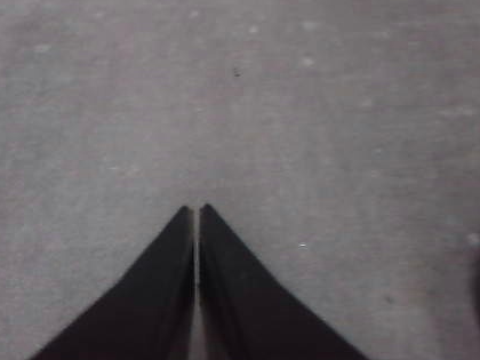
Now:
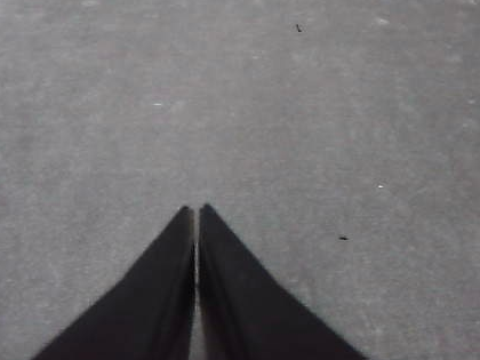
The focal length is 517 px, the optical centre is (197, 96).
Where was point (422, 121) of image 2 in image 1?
[337, 174]
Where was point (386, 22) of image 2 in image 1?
[311, 62]
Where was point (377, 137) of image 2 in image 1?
[301, 193]
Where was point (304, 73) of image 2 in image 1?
[241, 126]
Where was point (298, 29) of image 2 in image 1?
[236, 73]
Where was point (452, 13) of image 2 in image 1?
[367, 49]
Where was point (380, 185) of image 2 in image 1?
[302, 243]
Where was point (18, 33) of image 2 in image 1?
out of view
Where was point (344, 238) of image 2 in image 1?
hidden
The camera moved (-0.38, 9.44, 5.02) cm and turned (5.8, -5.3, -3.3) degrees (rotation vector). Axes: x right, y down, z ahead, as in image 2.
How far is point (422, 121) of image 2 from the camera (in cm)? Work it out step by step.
Match in image 1: (337, 174)
Lens distortion: small
Without the rotation = (337, 174) rotated by (-5.8, 5.3, 3.3) degrees = (387, 242)
Disparity in y = 242 - 121 = 121 px
Pixels from centre = 242 - 96 = 146 px
Depth = (focal length · move down - pixels from centre · move ahead) / disparity = (517 · 9.44 - 146 · 5.02) / 121 = (4880.48 - 732.92) / 121 = 4147.56 / 121 = 34.3 cm
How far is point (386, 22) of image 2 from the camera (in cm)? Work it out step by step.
Match in image 1: (311, 62)
Lens distortion: small
Without the rotation = (311, 62) rotated by (-5.8, 5.3, 3.3) degrees = (363, 122)
Disparity in y = 122 - 22 = 100 px
Pixels from centre = 122 - 96 = 26 px
Depth = (focal length · move down - pixels from centre · move ahead) / disparity = (517 · 9.44 - 26 · 5.02) / 100 = (4880.48 - 130.52) / 100 = 4749.96 / 100 = 47.5 cm
